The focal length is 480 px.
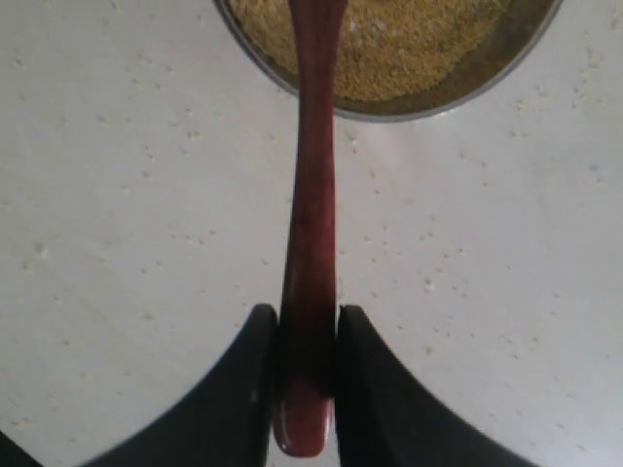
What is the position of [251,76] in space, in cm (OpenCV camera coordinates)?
(-2.8, -6.6, 23.2)

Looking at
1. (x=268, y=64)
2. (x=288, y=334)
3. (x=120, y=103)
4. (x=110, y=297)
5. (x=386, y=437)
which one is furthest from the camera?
(x=110, y=297)

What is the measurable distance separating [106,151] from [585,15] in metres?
0.25

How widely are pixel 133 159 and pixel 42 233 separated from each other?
5.9 centimetres

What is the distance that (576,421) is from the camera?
1.004 ft

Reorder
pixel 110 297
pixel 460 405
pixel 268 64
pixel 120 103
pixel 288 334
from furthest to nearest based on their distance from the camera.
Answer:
pixel 460 405 > pixel 110 297 > pixel 120 103 > pixel 268 64 > pixel 288 334

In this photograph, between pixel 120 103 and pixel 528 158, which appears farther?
pixel 528 158

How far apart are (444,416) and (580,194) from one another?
0.794 ft

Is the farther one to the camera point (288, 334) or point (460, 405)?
point (460, 405)

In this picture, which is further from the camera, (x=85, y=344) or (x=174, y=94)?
(x=85, y=344)

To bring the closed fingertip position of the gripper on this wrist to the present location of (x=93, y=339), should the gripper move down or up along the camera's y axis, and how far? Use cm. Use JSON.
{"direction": "down", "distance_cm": 3.5}

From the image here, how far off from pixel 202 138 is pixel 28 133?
0.08 metres

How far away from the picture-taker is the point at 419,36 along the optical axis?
20.3 centimetres

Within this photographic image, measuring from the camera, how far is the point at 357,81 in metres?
0.20

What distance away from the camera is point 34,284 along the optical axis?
0.25 meters

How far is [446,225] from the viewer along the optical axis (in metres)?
0.27

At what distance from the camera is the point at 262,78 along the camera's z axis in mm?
233

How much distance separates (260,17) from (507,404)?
264 mm

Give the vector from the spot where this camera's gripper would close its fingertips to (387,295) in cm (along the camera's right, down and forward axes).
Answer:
(4.5, 1.4, 15.1)

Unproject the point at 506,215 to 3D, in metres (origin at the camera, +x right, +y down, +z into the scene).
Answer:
(0.110, 0.001, 0.269)

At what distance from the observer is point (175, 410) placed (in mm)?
73

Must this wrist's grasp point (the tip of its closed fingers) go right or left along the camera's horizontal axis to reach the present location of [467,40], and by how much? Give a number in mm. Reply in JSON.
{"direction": "right", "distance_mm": 68}

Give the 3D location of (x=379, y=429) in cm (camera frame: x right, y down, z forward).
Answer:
(1.0, 3.0, 6.8)

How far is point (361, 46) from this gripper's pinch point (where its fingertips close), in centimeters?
13.0

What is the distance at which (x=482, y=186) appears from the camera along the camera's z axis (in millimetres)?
263

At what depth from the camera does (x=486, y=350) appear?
287mm
